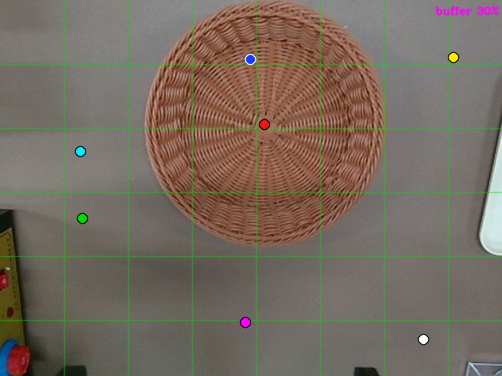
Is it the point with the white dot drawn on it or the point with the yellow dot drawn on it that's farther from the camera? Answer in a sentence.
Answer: From the camera's viewpoint, the farther of the point with the white dot drawn on it and the point with the yellow dot drawn on it is the point with the white dot drawn on it.
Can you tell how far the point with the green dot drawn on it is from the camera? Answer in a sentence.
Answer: The range from the camera to the point with the green dot drawn on it is 64.8 cm.
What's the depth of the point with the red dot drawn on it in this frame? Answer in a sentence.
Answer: Seen from the camera, the point with the red dot drawn on it lies at a depth of 60.3 cm.
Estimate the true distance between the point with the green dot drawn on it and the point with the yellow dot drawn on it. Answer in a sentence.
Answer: Taking depth into account, the point with the green dot drawn on it and the point with the yellow dot drawn on it are 54.9 cm apart.
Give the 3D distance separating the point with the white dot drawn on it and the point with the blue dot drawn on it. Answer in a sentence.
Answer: In the real scene, the point with the white dot drawn on it and the point with the blue dot drawn on it are separated by 49.3 cm, point to point.
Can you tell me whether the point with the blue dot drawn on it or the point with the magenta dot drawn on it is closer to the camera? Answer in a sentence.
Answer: Between the point with the blue dot drawn on it and the point with the magenta dot drawn on it, the one closer to the camera is the point with the blue dot drawn on it.
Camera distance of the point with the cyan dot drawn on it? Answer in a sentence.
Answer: The camera's distance to the point with the cyan dot drawn on it comes out to 62.7 cm.
